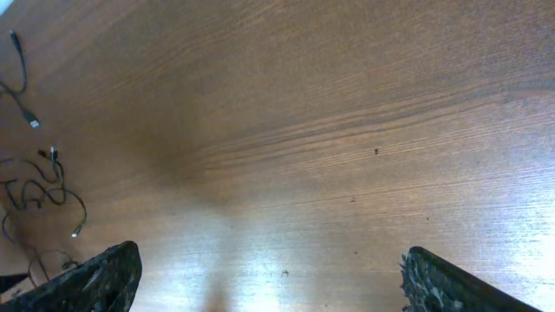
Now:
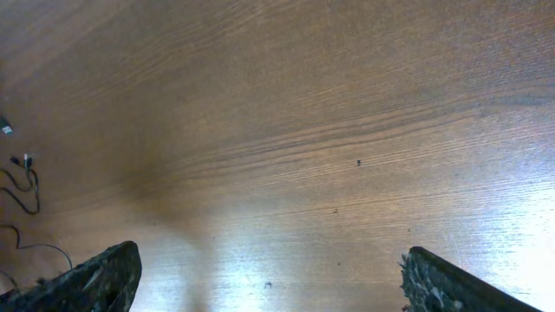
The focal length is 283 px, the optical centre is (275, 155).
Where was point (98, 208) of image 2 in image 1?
[120, 198]
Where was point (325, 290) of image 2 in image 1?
[342, 279]
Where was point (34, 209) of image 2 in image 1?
[60, 199]
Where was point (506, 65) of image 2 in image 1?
[533, 48]
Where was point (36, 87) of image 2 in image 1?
[61, 82]
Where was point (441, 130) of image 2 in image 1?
[462, 117]
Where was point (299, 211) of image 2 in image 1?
[316, 200]
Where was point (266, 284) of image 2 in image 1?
[283, 273]
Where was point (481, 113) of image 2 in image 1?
[505, 98]
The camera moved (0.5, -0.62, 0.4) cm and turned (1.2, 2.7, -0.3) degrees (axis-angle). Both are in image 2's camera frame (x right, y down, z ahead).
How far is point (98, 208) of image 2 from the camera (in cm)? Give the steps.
Same point in image 1: (120, 198)
Lens distortion: small
Without the rotation = (120, 198) rotated by (-1.2, -2.7, 0.3) degrees = (101, 204)
Shift in y = 204 - 208 = -4 px, too small to triangulate
Depth ≈ 53.2 cm
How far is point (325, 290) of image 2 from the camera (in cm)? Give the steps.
Same point in image 1: (342, 279)
Lens distortion: small
Without the rotation = (342, 279) rotated by (-1.2, -2.7, 0.3) degrees = (328, 285)
Shift in y = 285 - 290 = -5 px, too small to triangulate
Depth ≈ 38.5 cm
